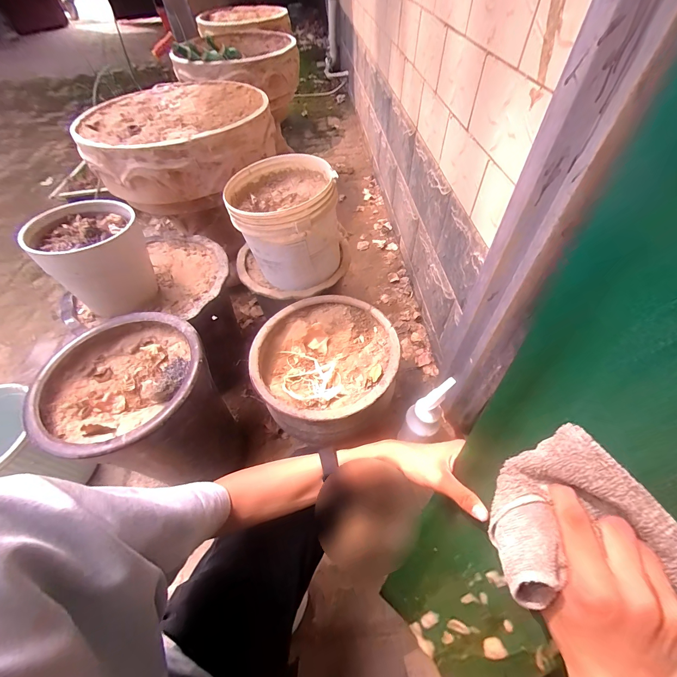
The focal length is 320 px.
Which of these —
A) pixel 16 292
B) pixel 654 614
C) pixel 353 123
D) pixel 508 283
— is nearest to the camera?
pixel 654 614

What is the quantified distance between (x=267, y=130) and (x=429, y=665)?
1336 mm

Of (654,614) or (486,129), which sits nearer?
(654,614)

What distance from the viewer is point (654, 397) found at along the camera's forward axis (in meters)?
0.237

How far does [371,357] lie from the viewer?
2.337 feet

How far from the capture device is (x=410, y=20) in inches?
37.74

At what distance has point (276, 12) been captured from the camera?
165.1cm

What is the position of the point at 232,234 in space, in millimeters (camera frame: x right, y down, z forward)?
(-358, -351, 1070)

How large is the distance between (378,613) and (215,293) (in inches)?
31.36

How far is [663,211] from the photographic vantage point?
19.0 cm

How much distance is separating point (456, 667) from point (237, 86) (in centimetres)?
146.8

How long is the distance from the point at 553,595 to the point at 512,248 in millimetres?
457

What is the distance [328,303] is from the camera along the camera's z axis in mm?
803

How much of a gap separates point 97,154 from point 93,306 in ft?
1.295

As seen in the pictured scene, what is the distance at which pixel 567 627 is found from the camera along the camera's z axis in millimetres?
239

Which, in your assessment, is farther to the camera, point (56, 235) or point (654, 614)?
point (56, 235)

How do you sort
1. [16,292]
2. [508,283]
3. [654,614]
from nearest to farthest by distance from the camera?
[654,614]
[508,283]
[16,292]

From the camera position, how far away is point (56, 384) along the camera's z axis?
567mm

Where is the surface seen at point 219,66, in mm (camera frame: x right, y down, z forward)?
(-432, -988, 1155)

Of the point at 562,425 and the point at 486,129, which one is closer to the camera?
the point at 562,425

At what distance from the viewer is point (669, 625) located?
207 millimetres

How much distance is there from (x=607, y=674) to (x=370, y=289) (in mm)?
1147

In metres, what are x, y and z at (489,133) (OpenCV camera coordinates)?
(0.288, -0.392, 0.606)
